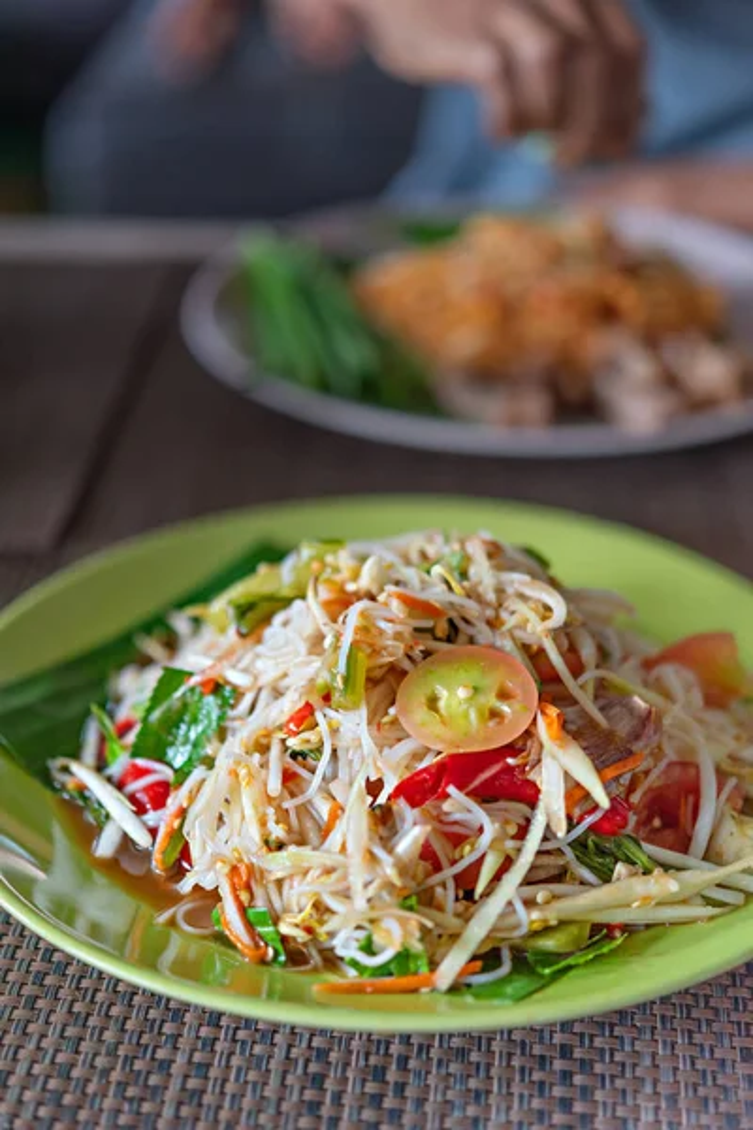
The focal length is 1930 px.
### Determine the length of the shredded carrot at pixel 388,984.
Approximately 0.048 m

### The green onion at pixel 349,680 — how long is it?
Approximately 0.020 m

### How wide is the shredded carrot at pixel 388,984 from the gripper's point of view?
Approximately 0.004 m

